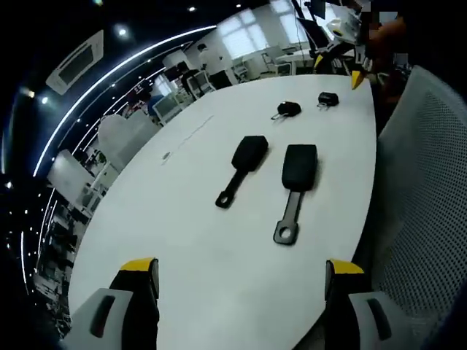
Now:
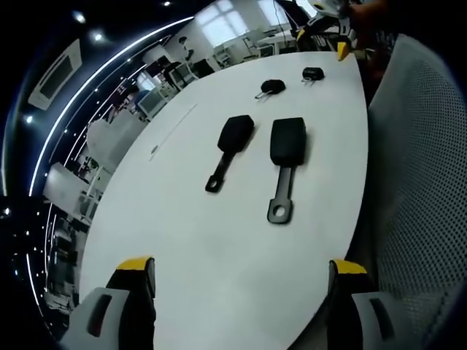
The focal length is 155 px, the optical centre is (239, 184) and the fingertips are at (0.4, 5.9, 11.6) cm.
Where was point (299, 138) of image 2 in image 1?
[311, 165]
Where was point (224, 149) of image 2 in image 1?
[237, 167]
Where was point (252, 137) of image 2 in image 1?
[265, 158]
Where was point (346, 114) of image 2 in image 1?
[357, 142]
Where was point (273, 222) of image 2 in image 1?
[278, 243]
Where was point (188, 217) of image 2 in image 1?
[196, 228]
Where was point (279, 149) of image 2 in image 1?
[290, 174]
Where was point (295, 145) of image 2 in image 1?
[307, 172]
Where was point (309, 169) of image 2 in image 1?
[316, 194]
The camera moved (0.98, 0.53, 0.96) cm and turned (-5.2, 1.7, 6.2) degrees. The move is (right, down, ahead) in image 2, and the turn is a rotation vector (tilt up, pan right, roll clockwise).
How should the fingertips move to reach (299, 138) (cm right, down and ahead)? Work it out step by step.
In image 1: (311, 165)
Lens distortion: small
Corrected for the turn = (311, 165) rotated by (5.2, -1.7, -6.2) degrees = (303, 143)
Shift in y = 143 - 138 = 5 px, too small to triangulate
Depth by eye ≈ 18.7 cm
Right of the camera ≈ 7.9 cm
Down from the camera ≈ -6.1 cm
Offset = (right, down, depth) - fingertips = (7.9, -6.1, 18.7) - (0.4, 5.9, 11.6) = (7.5, -12.0, 7.1) cm
Between the fingers? no
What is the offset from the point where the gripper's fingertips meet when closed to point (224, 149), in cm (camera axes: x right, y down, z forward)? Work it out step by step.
In image 1: (237, 167)
Lens distortion: small
Corrected for the turn = (237, 167) rotated by (5.2, -1.7, -6.2) degrees = (230, 153)
Shift in x = 230 - 224 = 6 px, too small to triangulate
Depth by eye ≈ 26.7 cm
Right of the camera ≈ -2.7 cm
Down from the camera ≈ -6.2 cm
Offset = (right, down, depth) - fingertips = (-2.7, -6.2, 26.7) - (0.4, 5.9, 11.6) = (-3.1, -12.1, 15.1) cm
Between the fingers? no
